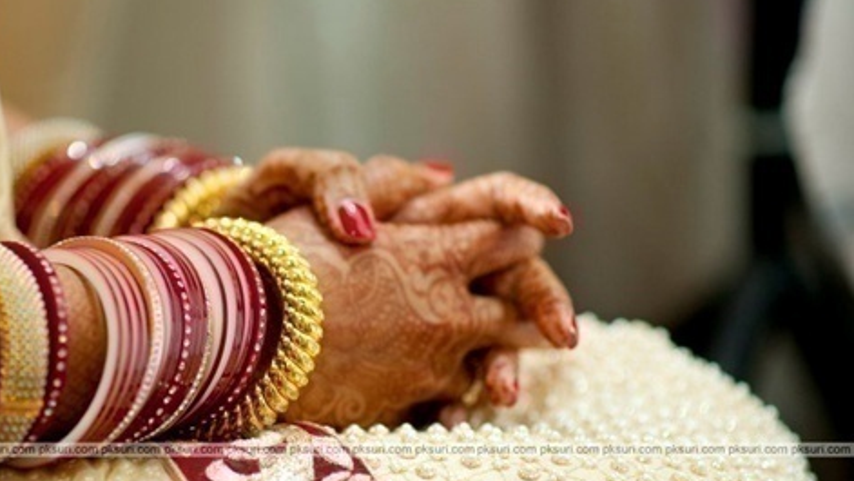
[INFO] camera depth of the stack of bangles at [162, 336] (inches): 24.6
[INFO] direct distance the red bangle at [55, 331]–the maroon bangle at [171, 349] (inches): 1.7
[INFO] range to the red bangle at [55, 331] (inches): 23.8
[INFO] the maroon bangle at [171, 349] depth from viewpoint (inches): 24.8
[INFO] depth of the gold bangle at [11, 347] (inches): 23.7
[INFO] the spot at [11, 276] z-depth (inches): 24.0
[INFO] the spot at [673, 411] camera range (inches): 29.9
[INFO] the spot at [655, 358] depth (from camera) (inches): 31.8
